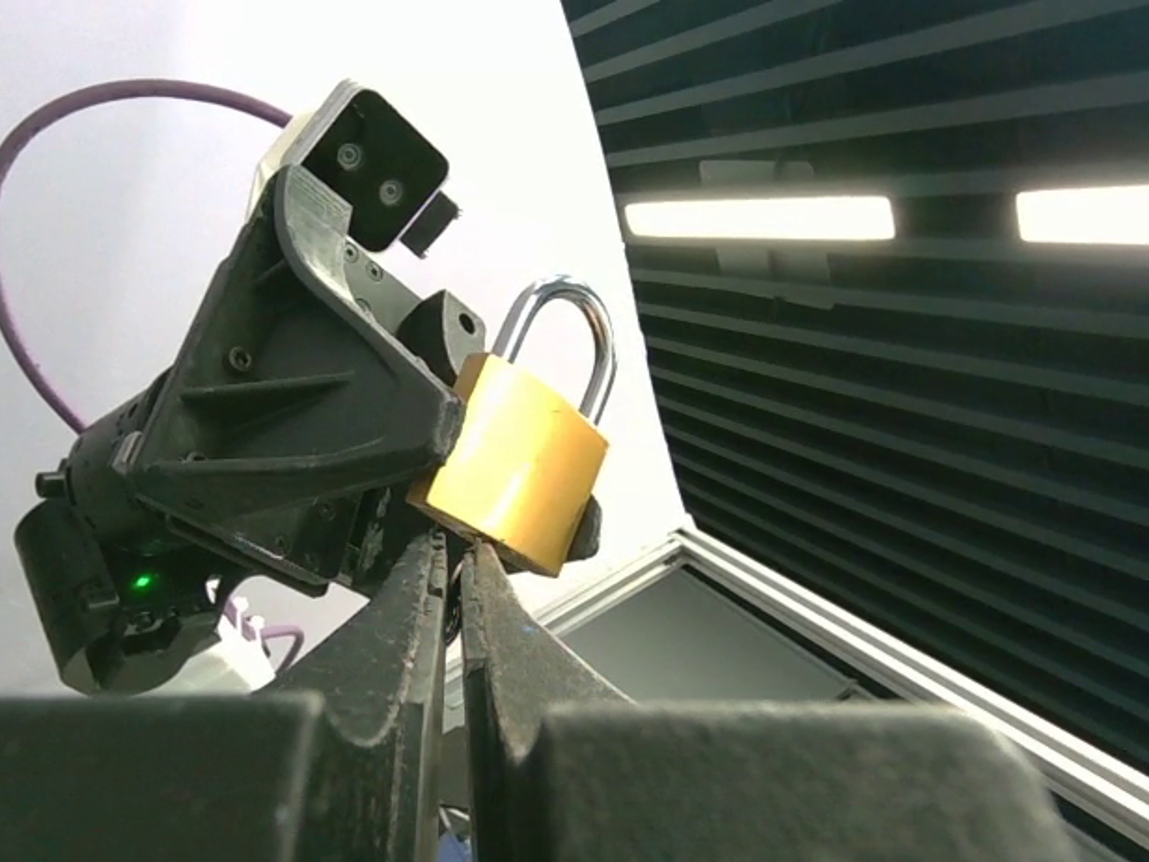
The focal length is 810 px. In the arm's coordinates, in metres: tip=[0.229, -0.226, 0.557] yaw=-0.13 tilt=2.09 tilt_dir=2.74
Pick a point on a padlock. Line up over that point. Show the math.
Padlock: pixel (508, 493)
Going straight down, the gripper lands at: (450, 551)
Error right in the image: about -0.002 m
Error up in the image: about -0.005 m (measured parallel to the ground, though from here the point appears above the landing spot)
Image right, in the arm's axes = (cos(yaw), sin(yaw)) = (cos(-0.13), sin(-0.13)) = (0.992, -0.130)
Image up, in the arm's axes = (-sin(yaw), cos(yaw)) = (0.130, 0.992)
Move = error right * image right + error up * image up = -0.002 * (0.992, -0.130) + (-0.005) * (0.130, 0.992) = (-0.003, -0.005) m
New position = tip + move = (0.229, -0.226) + (-0.003, -0.005) = (0.226, -0.231) m
Length of the move = sqrt((-0.003)^2 + (-0.005)^2) = 0.006 m
Lined up before the move (within 0.02 m)? 0.006 < 0.02, so yes
